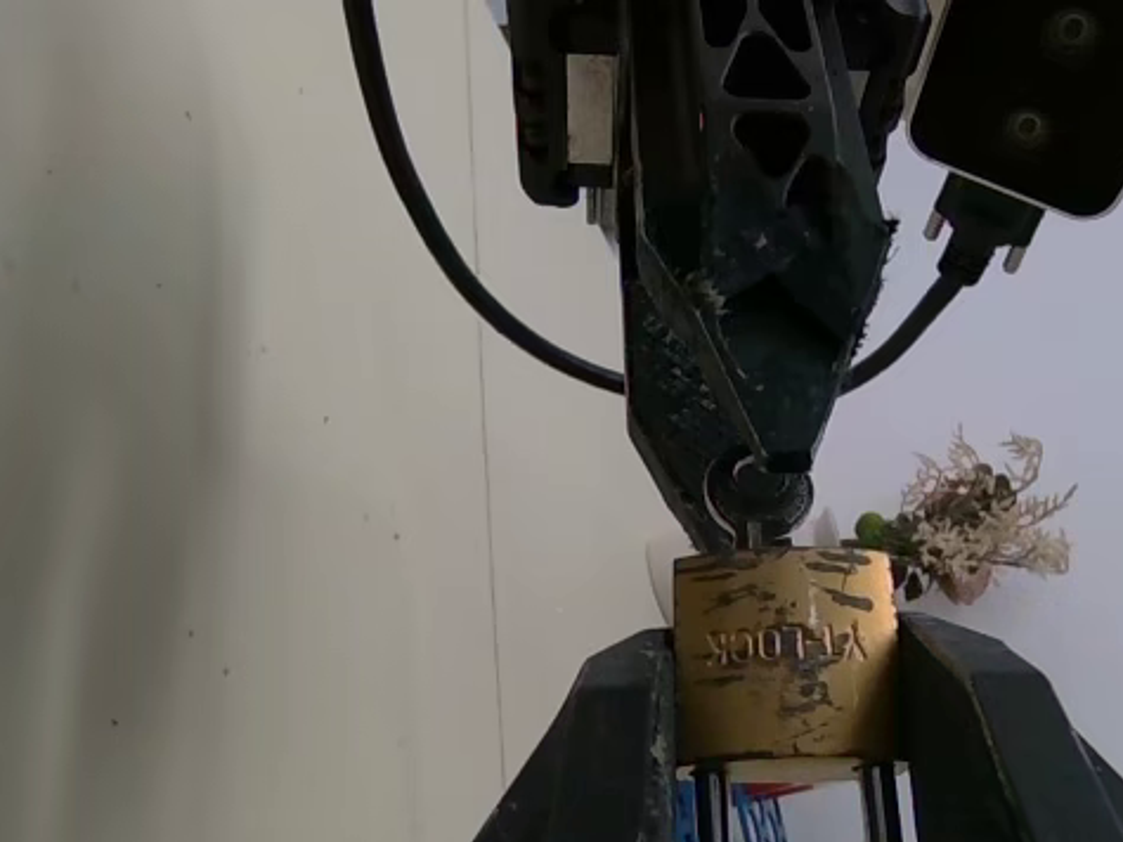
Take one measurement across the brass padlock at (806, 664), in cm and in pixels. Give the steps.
Actual size ≈ 2.2 cm
Opposite edges: (677, 664), (894, 664)
Size in the image = 894 − 677 = 217 px
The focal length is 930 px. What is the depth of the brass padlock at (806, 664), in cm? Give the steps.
Distance from the camera = focal length × actual size ÷ size in the image = 930 × 2.2 ÷ 217 = 9.4 cm
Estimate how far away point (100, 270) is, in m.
0.216
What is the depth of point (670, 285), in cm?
10.4
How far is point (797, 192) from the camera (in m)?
0.106
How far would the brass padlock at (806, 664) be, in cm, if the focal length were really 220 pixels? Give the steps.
Distance from the camera = focal length × actual size ÷ size in the image = 220 × 2.2 ÷ 217 = 2.2 cm
